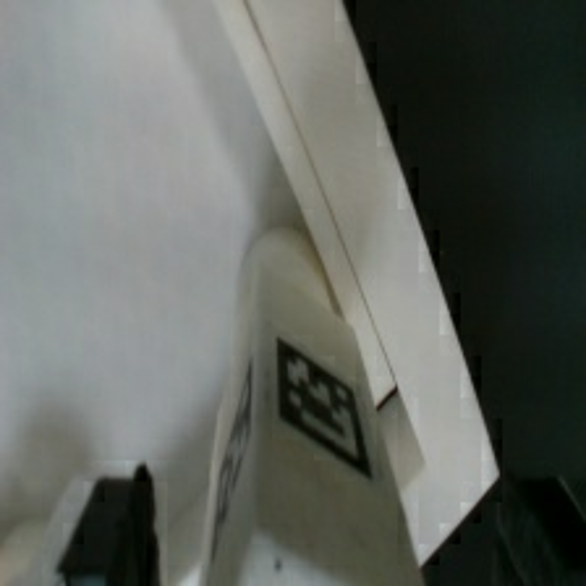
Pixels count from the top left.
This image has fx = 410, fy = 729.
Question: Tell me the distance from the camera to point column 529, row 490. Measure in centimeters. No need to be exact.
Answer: 8 cm

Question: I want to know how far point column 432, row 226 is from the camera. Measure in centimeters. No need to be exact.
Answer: 15 cm

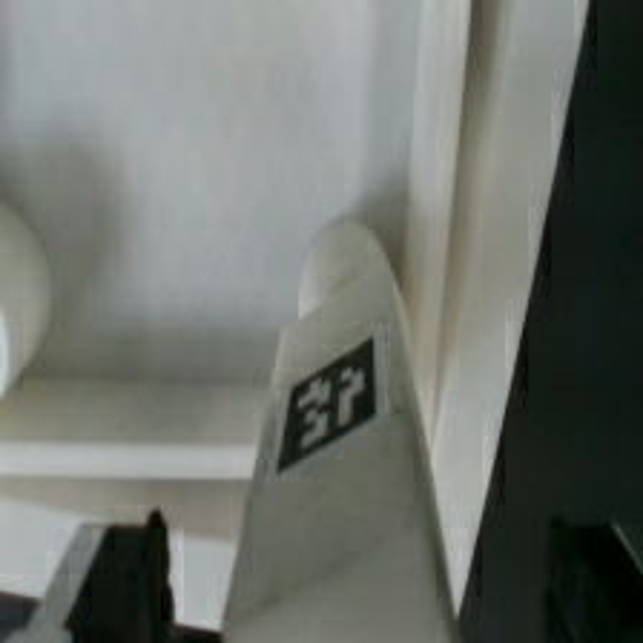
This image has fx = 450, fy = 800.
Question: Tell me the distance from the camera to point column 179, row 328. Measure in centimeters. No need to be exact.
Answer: 16 cm

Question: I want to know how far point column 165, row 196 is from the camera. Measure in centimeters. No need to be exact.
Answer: 15 cm

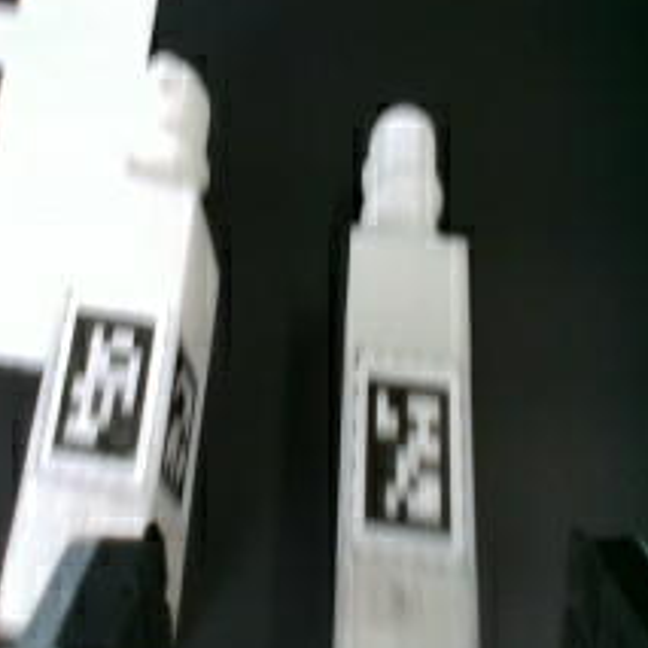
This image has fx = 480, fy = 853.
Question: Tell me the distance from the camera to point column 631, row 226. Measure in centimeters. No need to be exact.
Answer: 16 cm

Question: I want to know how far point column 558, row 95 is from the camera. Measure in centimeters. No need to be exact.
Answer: 17 cm

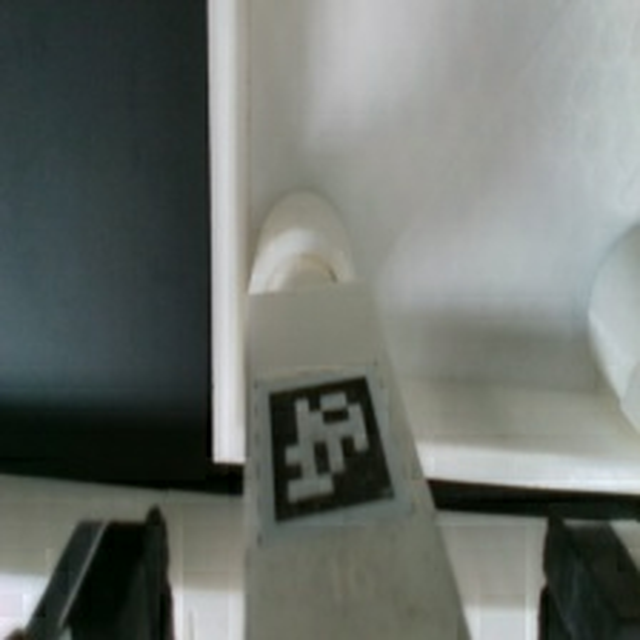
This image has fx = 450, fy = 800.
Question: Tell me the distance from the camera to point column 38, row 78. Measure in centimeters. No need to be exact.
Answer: 14 cm

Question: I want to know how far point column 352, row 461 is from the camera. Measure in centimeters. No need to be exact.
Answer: 8 cm

